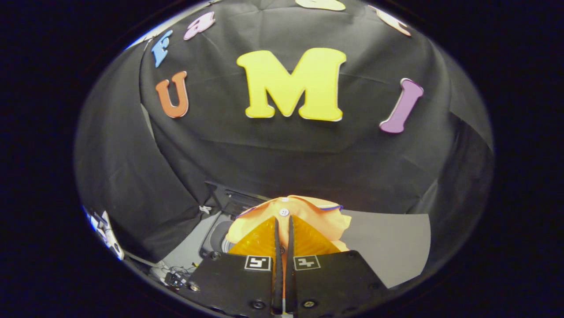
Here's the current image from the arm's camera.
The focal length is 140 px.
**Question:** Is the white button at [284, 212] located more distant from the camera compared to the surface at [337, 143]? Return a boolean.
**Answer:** false

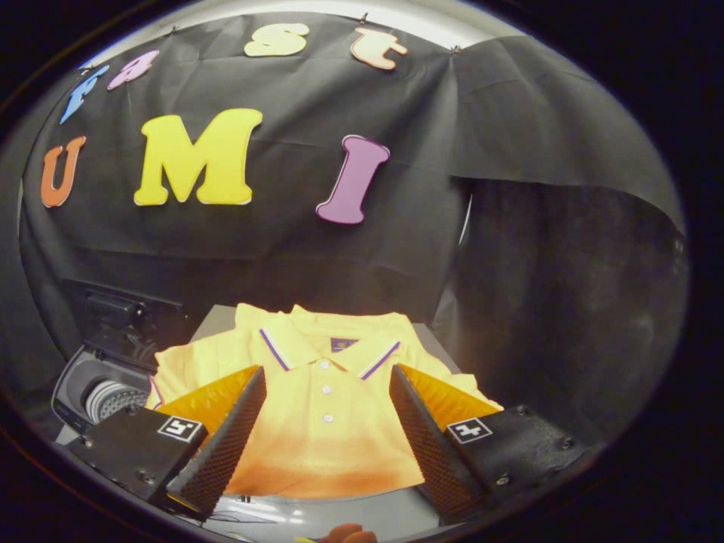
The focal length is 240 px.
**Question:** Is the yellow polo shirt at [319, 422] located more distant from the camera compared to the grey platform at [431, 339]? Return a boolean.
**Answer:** false

